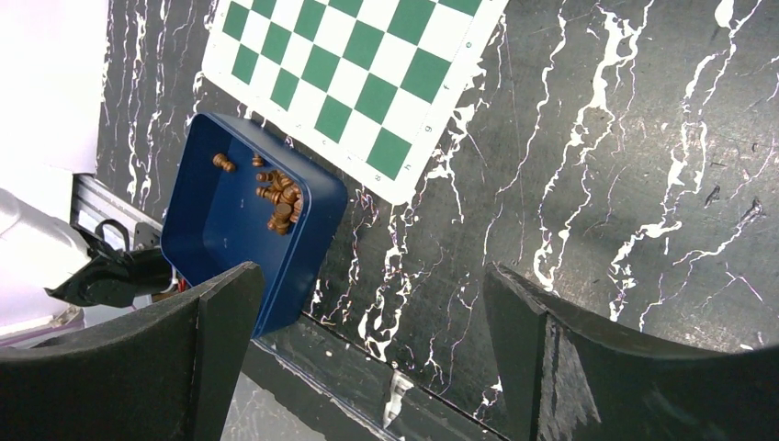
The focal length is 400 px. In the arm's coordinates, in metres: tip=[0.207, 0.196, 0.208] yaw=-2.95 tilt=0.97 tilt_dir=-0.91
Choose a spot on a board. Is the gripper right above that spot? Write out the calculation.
Board: pixel (350, 69)
Spot straight below the gripper: (512, 236)
Error right in the picture ~ -0.151 m
Error up in the picture ~ 0.155 m
Picture right, in the arm's axes = (cos(yaw), sin(yaw)) = (cos(-2.95), sin(-2.95)) = (-0.982, -0.190)
Picture up, in the arm's axes = (-sin(yaw), cos(yaw)) = (0.190, -0.982)
Move = error right * picture right + error up * picture up = -0.151 * (-0.982, -0.190) + 0.155 * (0.190, -0.982) = (0.178, -0.124) m
Goal = tip + move = (0.207, 0.196) + (0.178, -0.124) = (0.385, 0.072) m
Distance to move = sqrt(0.178**2 + (-0.124)**2) = 0.217 m
Lined up (within 0.02 m)? 0.217 >= 0.02, so no
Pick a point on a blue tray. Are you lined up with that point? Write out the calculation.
Blue tray: pixel (218, 236)
Spot straight below the gripper: (512, 236)
Error right in the picture ~ -0.364 m
Error up in the picture ~ -0.013 m
Picture right, in the arm's axes = (cos(yaw), sin(yaw)) = (cos(-2.95), sin(-2.95)) = (-0.982, -0.190)
Picture up, in the arm's axes = (-sin(yaw), cos(yaw)) = (0.190, -0.982)
Move = error right * picture right + error up * picture up = -0.364 * (-0.982, -0.190) + (-0.013) * (0.190, -0.982) = (0.355, 0.082) m
Goal = tip + move = (0.207, 0.196) + (0.355, 0.082) = (0.562, 0.278) m
Distance to move = sqrt(0.355**2 + 0.082**2) = 0.364 m
Lined up (within 0.02 m)? 0.364 >= 0.02, so no
